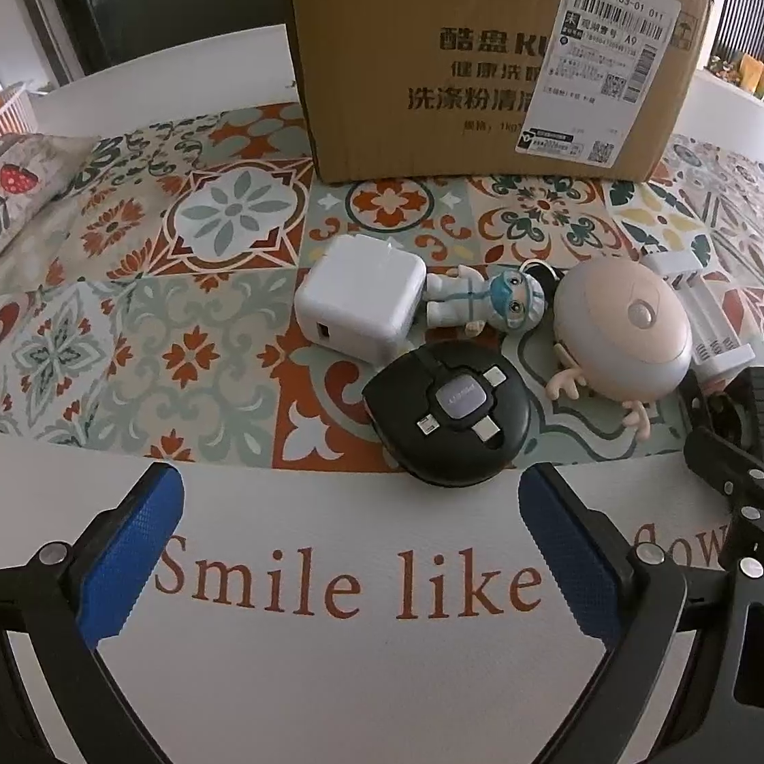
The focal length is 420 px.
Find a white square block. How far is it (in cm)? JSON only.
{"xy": [357, 299], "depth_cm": 15.8}
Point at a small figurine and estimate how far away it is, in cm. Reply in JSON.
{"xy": [508, 302], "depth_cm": 15.9}
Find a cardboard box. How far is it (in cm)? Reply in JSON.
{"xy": [429, 56], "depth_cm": 16.1}
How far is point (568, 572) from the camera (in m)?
0.076
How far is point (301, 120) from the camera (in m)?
0.286
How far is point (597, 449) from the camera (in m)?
0.147
